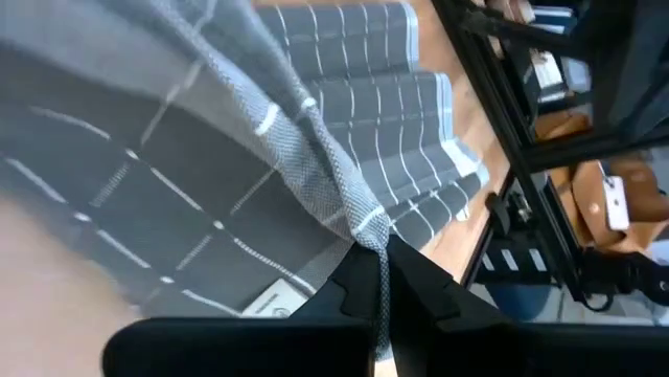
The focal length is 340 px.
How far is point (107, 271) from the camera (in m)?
0.164
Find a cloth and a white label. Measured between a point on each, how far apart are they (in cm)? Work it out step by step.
Cloth: pixel (191, 169), depth ≈ 18.7 cm
White label: pixel (614, 189), depth ≈ 96.1 cm
Difference in the image plane ≈ 87.6 cm
Depth difference = 96.1 − 18.7 = 77.4 cm
Total distance = √(difference in the image plane² + depth difference²) = √(87.6² + 77.4²) = 116.9 cm
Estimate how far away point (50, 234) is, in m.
0.153
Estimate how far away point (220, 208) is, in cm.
19.7
